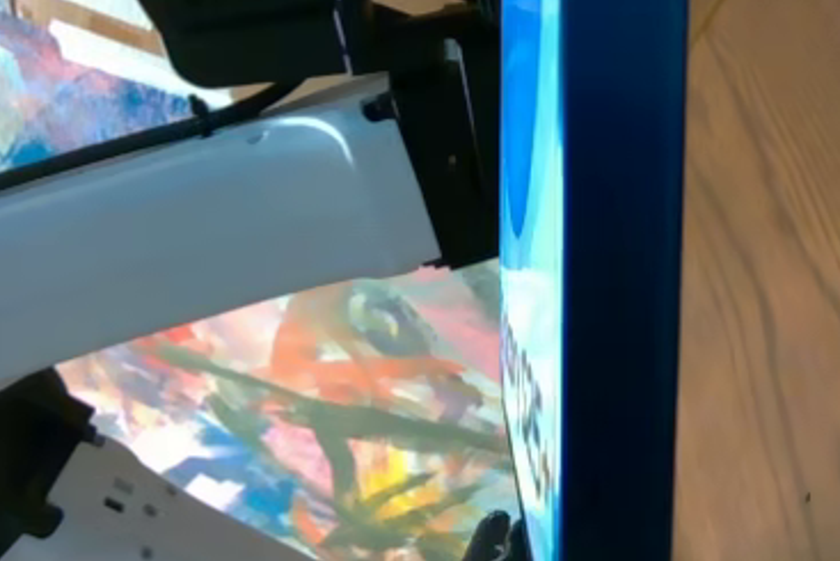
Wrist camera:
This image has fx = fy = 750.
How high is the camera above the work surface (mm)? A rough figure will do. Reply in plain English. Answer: The camera is 284 mm above the work surface.
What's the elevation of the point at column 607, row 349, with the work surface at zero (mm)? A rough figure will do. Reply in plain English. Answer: The point at column 607, row 349 is 263 mm above the work surface.
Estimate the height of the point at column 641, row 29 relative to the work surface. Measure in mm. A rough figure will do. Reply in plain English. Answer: The point at column 641, row 29 is 269 mm above the work surface.
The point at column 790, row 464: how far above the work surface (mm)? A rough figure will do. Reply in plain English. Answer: Relative to the work surface, the height of the point at column 790, row 464 is 0 mm.
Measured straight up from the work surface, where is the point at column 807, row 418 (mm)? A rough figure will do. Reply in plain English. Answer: Measured up from the work surface, the point at column 807, row 418 is at 0 mm.
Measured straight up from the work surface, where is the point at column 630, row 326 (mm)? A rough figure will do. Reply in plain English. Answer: The point at column 630, row 326 is 263 mm above the work surface.
